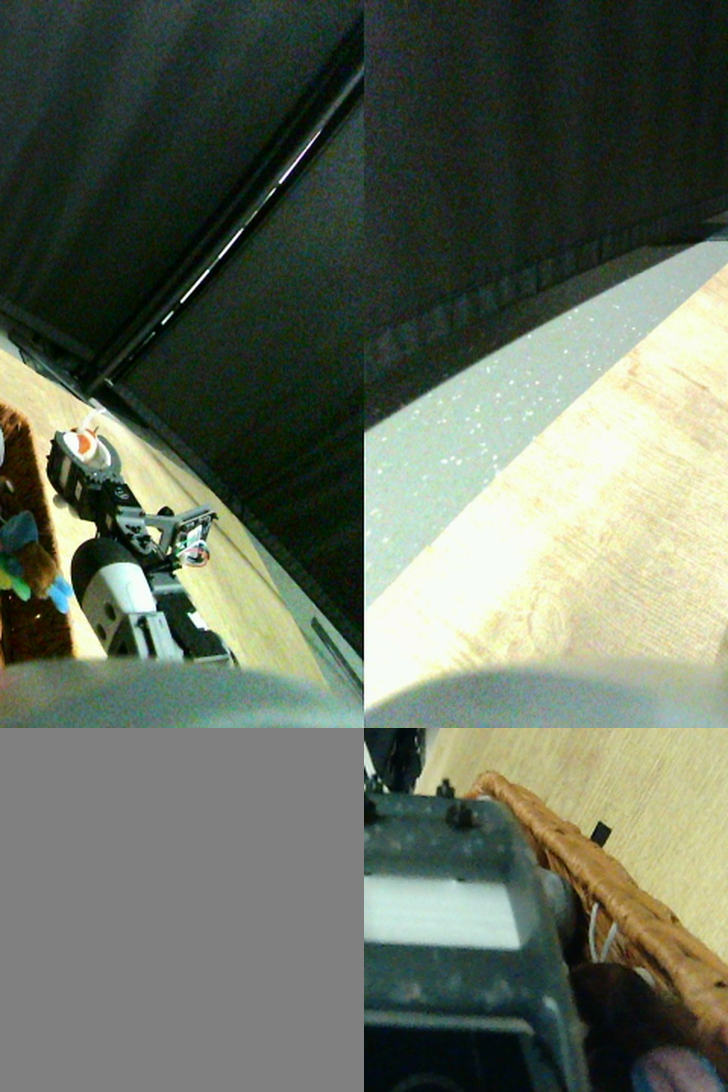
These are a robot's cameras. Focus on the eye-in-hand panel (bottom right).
**Question:** depth of the spot at pixel 684,756
**Answer:** 9.9 in

**Question:** For the log: distance between the spot at pixel 676,772 and the spot at pixel 601,806?
**Answer:** 1.9 in

**Question:** What distance is there between the spot at pixel 633,774 and the spot at pixel 532,766?
**Answer:** 4.3 in

**Question:** The spot at pixel 414,735 — depth?
**Answer:** 23.6 in

